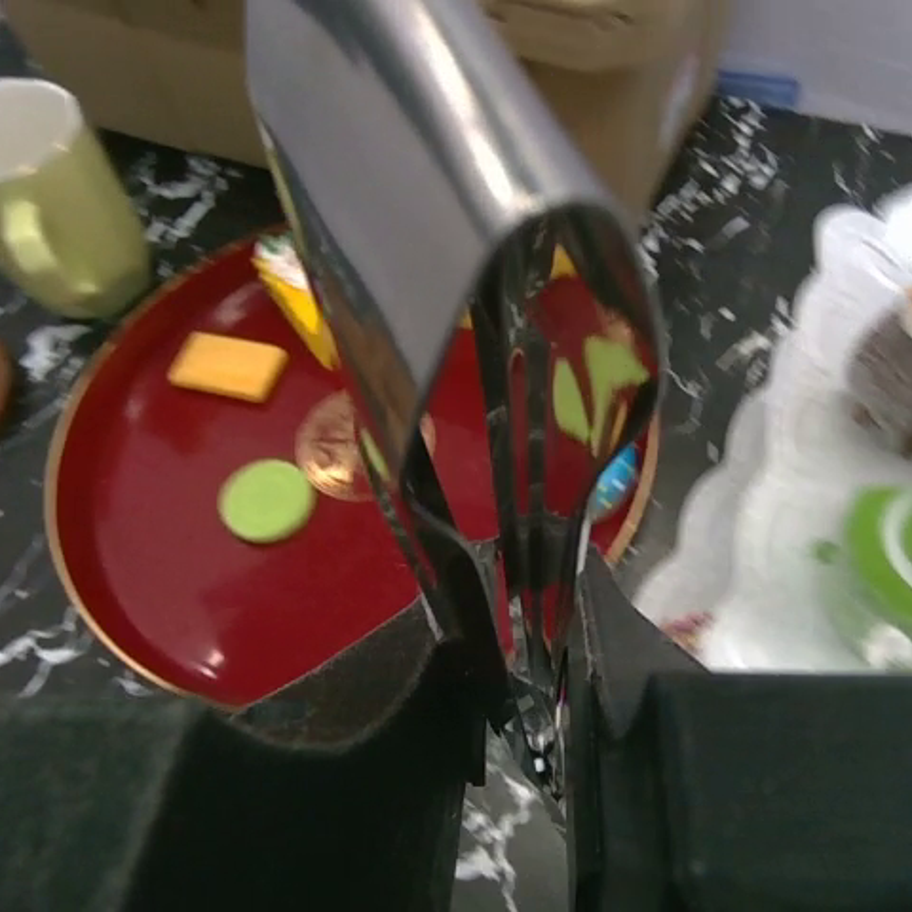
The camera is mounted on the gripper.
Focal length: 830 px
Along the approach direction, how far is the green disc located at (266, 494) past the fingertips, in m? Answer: 0.171 meters
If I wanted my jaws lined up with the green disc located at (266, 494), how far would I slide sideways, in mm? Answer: 140 millimeters to the left
